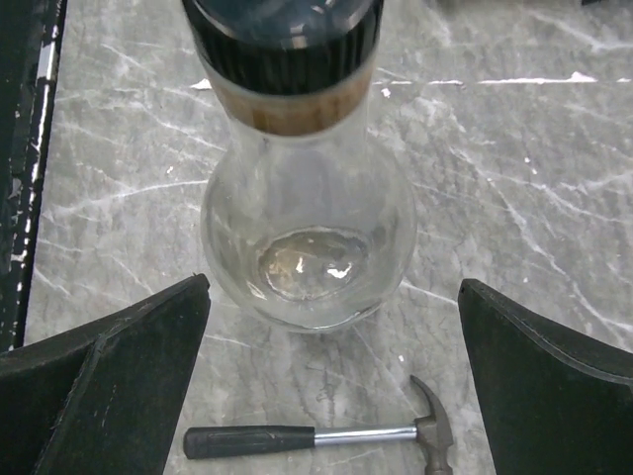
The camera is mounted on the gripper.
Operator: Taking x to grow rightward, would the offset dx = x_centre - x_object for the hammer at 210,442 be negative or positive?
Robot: Positive
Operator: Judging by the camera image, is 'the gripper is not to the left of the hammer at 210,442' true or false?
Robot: True
